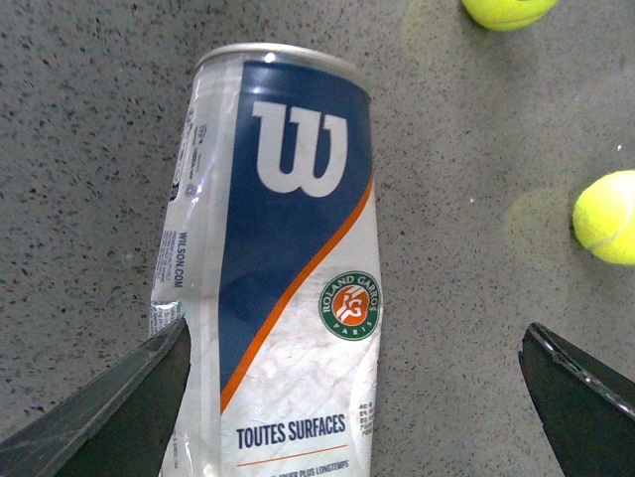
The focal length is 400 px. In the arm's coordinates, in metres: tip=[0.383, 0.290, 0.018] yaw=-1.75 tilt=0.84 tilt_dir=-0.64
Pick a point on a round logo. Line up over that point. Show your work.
Round logo: pixel (351, 297)
Going straight down, the gripper lands at: (288, 329)
Gap right in the picture ≈ 0.024 m
Gap up in the picture ≈ 0.013 m
Picture right, in the arm's axes = (cos(yaw), sin(yaw)) = (cos(-1.75), sin(-1.75)) = (-0.178, -0.984)
Picture up, in the arm's axes = (-sin(yaw), cos(yaw)) = (0.984, -0.178)
Move = gap right · picture right + gap up · picture up = 0.024 · (-0.178, -0.984) + 0.013 · (0.984, -0.178) = (0.009, -0.026) m
Goal = tip + move = (0.383, 0.290) + (0.009, -0.026) = (0.392, 0.264) m
Length of the move = √(0.009² + (-0.026)²) = 0.028 m
Lined up already (within 0.02 m)? 0.028 ≥ 0.02, so no
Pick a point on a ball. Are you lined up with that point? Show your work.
Ball: pixel (602, 211)
Going straight down, the gripper lands at: (288, 329)
Gap right in the picture ≈ 0.244 m
Gap up in the picture ≈ 0.083 m
Picture right, in the arm's axes = (cos(yaw), sin(yaw)) = (cos(-1.75), sin(-1.75)) = (-0.178, -0.984)
Picture up, in the arm's axes = (-sin(yaw), cos(yaw)) = (0.984, -0.178)
Move = gap right · picture right + gap up · picture up = 0.244 · (-0.178, -0.984) + 0.083 · (0.984, -0.178) = (0.038, -0.255) m
Goal = tip + move = (0.383, 0.290) + (0.038, -0.255) = (0.421, 0.035) m
Length of the move = √(0.038² + (-0.255)²) = 0.258 m
Lined up (within 0.02 m)? 0.258 ≥ 0.02, so no
